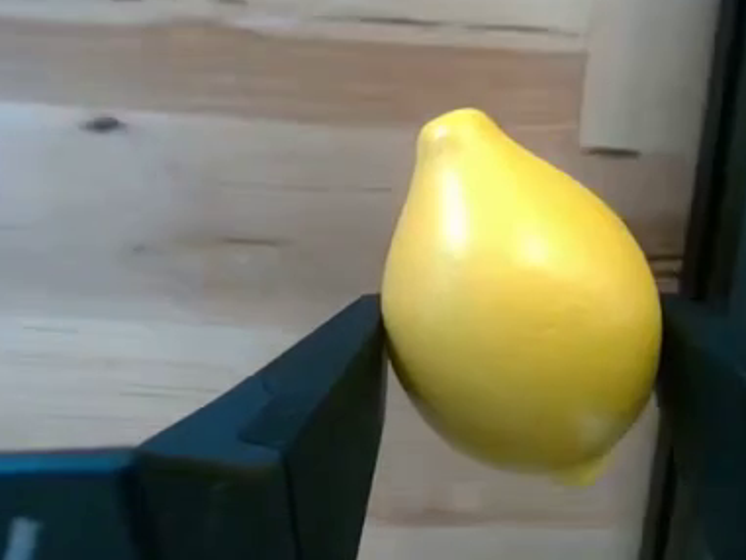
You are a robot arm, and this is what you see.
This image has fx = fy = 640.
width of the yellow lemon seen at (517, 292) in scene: 46 mm.
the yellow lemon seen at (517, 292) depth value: 90 mm.
